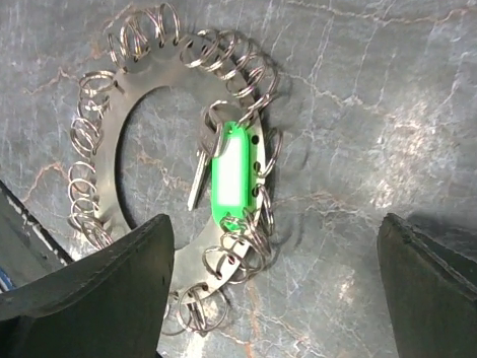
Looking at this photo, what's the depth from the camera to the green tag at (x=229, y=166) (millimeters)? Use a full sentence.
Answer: Seen from the camera, the green tag at (x=229, y=166) lies at a depth of 195 millimeters.
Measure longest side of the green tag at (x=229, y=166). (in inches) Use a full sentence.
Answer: Physically, the green tag at (x=229, y=166) is about 1.6 inches in length.
